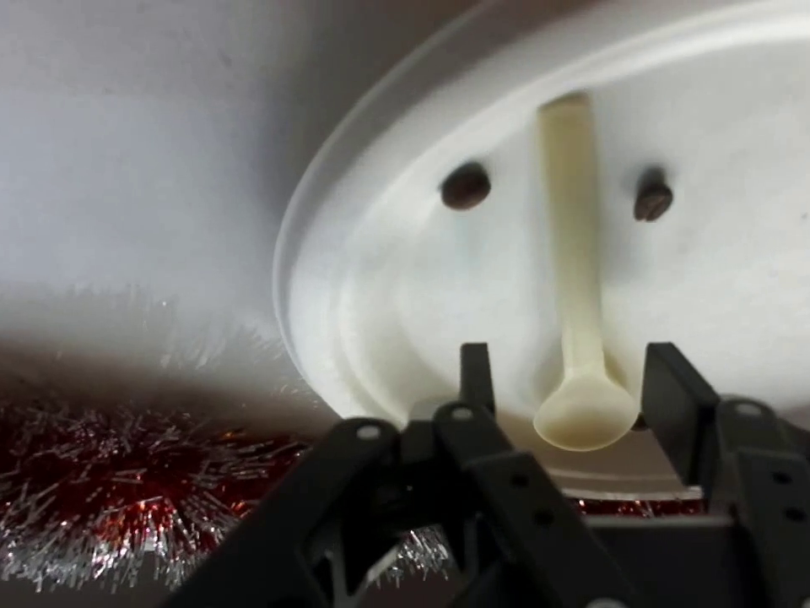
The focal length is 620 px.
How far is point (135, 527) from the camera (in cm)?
23.9
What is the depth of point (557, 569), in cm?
7.6
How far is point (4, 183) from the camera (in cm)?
14.9
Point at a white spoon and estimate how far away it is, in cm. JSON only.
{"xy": [587, 415], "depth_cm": 21.0}
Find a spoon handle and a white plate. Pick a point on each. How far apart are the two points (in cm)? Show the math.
Spoon handle: pixel (565, 116), depth: about 11.8 cm
White plate: pixel (797, 104), depth: about 11.6 cm
Gap in the image plane: about 4.3 cm
Depth gap = 11.8 - 11.6 = 0.2 cm
Distance = sqrt(gap in the image plane^2 + depth gap^2) = sqrt(4.3^2 + 0.2^2) = 4.3 cm
